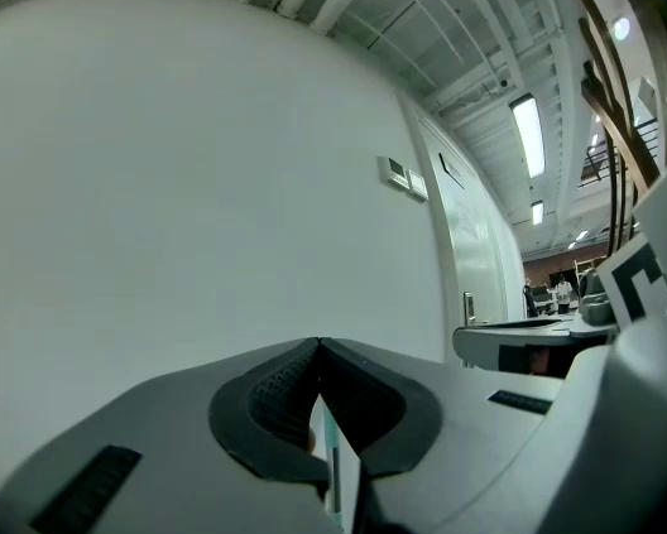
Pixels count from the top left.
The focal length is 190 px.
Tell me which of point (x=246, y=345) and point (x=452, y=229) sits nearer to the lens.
The nearer one is point (x=246, y=345).

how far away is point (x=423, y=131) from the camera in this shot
Around 82.7 cm.

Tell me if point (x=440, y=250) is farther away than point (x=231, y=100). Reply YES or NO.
YES.

